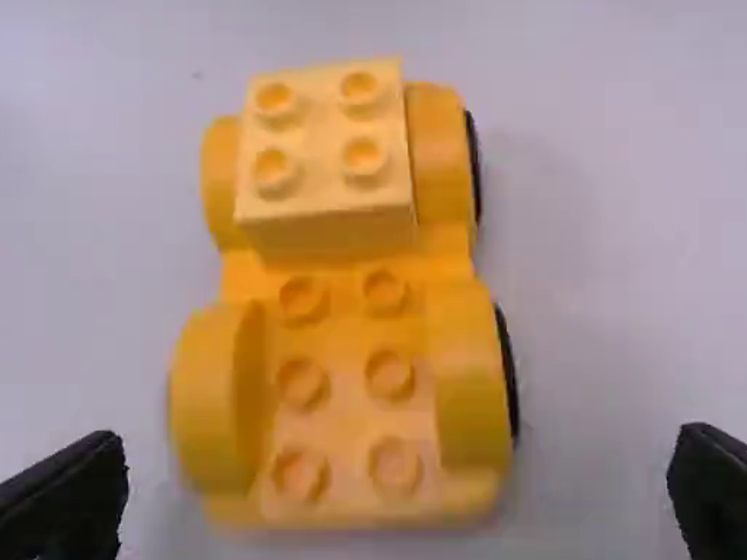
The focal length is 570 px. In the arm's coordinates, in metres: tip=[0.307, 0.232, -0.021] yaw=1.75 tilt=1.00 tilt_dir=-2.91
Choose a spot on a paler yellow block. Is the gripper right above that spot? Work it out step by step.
Paler yellow block: pixel (325, 163)
Where the gripper would land: (402, 460)
Error right in the picture ≈ -0.012 m
Error up in the picture ≈ 0.049 m
Picture right, in the arm's axes = (cos(yaw), sin(yaw)) = (cos(1.75), sin(1.75)) = (-0.178, 0.984)
Picture up, in the arm's axes = (-sin(yaw), cos(yaw)) = (-0.984, -0.178)
Move = error right · picture right + error up · picture up = -0.012 · (-0.178, 0.984) + 0.049 · (-0.984, -0.178) = (-0.046, -0.021) m
New position = tip + move = (0.307, 0.232) + (-0.046, -0.021) = (0.261, 0.211) m
Distance to move = √((-0.046)² + (-0.021)²) = 0.051 m
Lined up (within 0.02 m)? 0.051 ≥ 0.02, so no
